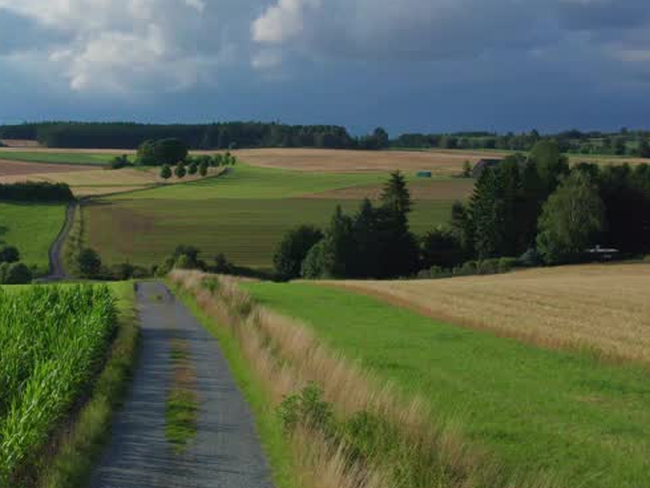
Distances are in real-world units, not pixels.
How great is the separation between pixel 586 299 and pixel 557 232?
144ft

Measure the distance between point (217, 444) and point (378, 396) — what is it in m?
2.99

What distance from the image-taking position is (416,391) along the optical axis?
18.6 metres

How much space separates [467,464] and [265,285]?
43.5 m

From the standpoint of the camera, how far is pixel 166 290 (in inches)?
2070

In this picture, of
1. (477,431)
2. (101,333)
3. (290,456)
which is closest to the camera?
(290,456)

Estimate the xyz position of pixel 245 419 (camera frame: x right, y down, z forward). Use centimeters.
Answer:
(-164, 338, 1628)

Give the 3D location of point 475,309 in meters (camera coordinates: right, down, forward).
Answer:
(6.23, 2.77, 39.27)

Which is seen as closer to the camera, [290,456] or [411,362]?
[290,456]

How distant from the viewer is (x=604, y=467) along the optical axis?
14439 mm

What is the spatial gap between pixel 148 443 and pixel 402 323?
22883mm

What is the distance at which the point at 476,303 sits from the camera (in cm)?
4214

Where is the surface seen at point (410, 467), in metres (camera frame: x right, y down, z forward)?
(0.95, 2.80, 11.23)

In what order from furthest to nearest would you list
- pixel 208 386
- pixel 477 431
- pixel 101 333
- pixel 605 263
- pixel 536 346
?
pixel 605 263 > pixel 536 346 > pixel 101 333 > pixel 208 386 > pixel 477 431

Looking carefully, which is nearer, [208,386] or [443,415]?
[443,415]

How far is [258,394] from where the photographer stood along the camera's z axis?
18288 millimetres

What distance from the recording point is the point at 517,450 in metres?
15.0

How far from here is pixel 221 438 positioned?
1457cm

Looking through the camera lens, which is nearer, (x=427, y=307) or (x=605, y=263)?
(x=427, y=307)

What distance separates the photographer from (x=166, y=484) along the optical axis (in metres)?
11.5

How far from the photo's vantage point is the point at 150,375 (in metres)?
20.9

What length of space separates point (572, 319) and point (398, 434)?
23957 millimetres

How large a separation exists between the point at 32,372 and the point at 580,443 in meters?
9.91
